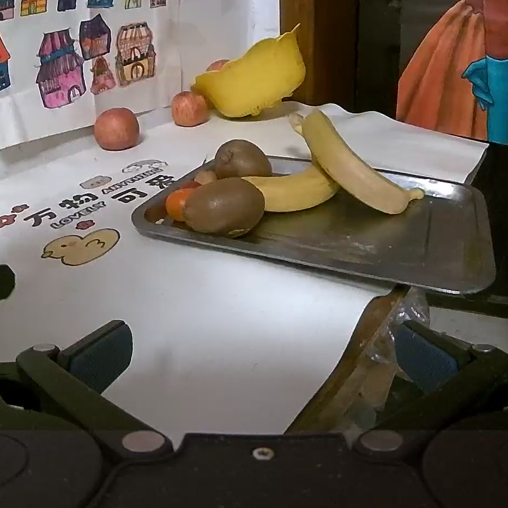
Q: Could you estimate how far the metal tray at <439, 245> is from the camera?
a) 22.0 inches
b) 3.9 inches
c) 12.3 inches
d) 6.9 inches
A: c
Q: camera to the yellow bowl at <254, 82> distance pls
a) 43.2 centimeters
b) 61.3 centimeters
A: b
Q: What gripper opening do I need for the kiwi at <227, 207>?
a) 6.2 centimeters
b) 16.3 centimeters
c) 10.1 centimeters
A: a
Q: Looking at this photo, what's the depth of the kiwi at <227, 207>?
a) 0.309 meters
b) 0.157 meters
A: a
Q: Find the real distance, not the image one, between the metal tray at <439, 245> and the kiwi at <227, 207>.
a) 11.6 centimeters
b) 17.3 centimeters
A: b
